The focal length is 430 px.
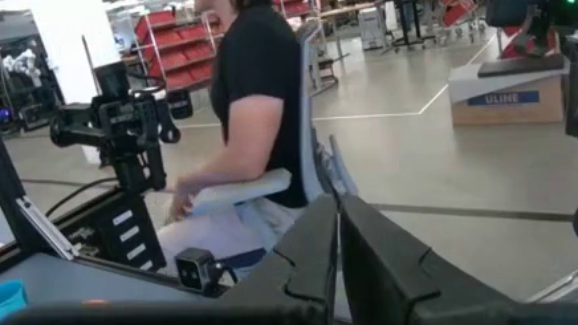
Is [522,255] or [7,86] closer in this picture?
[522,255]

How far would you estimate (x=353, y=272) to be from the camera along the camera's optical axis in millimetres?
88

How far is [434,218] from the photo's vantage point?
2192 millimetres

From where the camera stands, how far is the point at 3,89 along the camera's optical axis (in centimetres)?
402.9

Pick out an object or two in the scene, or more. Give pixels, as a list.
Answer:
- seated person (249, 94)

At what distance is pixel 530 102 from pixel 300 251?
3400 millimetres

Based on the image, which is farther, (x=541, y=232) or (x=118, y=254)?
(x=541, y=232)

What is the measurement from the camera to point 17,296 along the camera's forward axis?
1.916 ft

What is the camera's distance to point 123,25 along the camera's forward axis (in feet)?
14.91

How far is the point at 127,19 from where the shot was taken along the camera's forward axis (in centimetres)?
455.2

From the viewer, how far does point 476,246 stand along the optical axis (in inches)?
75.56

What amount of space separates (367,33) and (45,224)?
4.61 metres

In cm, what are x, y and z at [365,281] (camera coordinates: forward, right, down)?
(7.9, 1.4, 2.2)

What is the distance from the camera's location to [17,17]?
401.7cm

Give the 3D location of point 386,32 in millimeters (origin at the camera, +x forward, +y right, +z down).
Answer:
(4842, 1122, -1494)

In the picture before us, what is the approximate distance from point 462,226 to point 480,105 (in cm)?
144.5

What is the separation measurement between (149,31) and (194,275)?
4.15 meters

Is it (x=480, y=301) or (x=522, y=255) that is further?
(x=522, y=255)
